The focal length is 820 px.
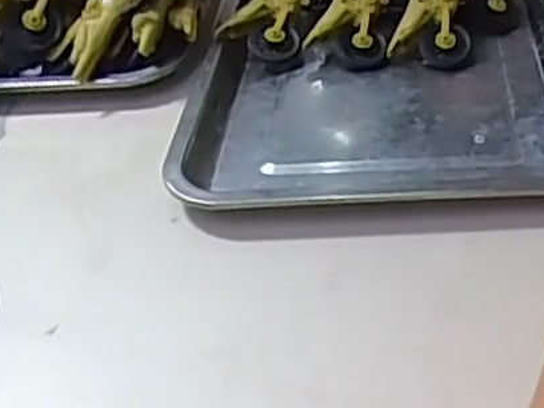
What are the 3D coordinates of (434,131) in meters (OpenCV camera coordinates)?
(0.105, -0.047, 0.518)

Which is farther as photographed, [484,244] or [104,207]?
[104,207]

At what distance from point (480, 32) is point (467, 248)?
0.769 feet

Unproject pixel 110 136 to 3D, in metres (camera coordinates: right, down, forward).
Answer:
(-0.104, -0.046, 0.576)

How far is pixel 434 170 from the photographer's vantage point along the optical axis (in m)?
0.49

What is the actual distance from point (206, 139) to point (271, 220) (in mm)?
99

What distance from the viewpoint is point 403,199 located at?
1.474 feet

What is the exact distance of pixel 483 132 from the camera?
0.51 metres

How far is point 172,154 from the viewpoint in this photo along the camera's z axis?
513mm

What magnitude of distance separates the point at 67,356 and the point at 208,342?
0.07 meters

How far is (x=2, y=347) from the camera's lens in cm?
44.0

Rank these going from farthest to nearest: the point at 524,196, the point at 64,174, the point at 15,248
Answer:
the point at 64,174
the point at 15,248
the point at 524,196

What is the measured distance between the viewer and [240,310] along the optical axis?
43.0 centimetres

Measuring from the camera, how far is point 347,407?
367 mm

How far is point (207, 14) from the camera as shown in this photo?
635 millimetres

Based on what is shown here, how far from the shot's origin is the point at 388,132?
528 mm

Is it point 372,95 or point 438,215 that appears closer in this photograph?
point 438,215

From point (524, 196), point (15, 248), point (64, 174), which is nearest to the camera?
point (524, 196)

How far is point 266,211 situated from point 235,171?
0.06 m

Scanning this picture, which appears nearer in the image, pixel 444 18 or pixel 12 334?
pixel 12 334

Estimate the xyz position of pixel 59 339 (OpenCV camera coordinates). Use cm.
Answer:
(-10.1, 6.6, 43.6)

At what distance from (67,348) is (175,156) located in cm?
13.3

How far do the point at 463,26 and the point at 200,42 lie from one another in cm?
19.4
